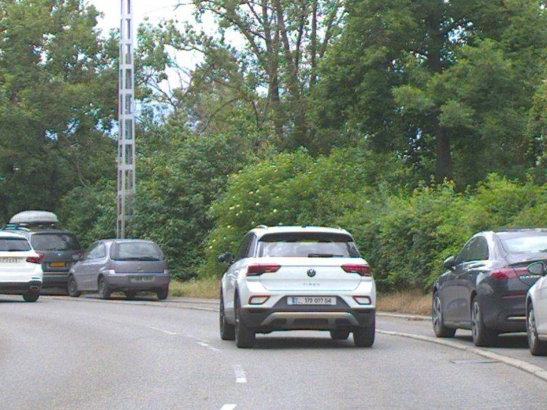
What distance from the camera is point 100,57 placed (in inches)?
2552

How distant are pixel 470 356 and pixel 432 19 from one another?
2245 cm

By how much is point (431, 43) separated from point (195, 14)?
72.0ft

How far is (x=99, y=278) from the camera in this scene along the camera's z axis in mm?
57799

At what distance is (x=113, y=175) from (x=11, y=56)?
15.8 feet

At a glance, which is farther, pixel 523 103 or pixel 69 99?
pixel 69 99

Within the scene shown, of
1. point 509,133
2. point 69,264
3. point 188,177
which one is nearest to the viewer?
point 509,133

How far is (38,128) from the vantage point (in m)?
63.9

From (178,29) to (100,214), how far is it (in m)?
11.1

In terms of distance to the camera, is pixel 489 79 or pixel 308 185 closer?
pixel 489 79

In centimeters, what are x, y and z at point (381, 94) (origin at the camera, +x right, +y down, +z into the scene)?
(231, -233, 5060)

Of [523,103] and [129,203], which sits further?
[129,203]

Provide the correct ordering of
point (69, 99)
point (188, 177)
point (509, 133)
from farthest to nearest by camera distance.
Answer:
point (69, 99) > point (188, 177) > point (509, 133)

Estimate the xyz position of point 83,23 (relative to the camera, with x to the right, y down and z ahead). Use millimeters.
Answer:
(-5442, -5139, 68112)

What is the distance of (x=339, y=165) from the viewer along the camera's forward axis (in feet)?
191

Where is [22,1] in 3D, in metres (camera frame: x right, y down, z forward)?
(-6.94, -5.60, 65.98)

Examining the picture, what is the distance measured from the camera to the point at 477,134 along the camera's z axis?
173 feet

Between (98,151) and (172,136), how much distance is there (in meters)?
2.15

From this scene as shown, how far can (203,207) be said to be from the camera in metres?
59.7

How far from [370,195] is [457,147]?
4.67m

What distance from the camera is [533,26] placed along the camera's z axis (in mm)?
50347

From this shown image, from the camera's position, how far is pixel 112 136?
221ft

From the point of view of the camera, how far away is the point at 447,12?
169ft
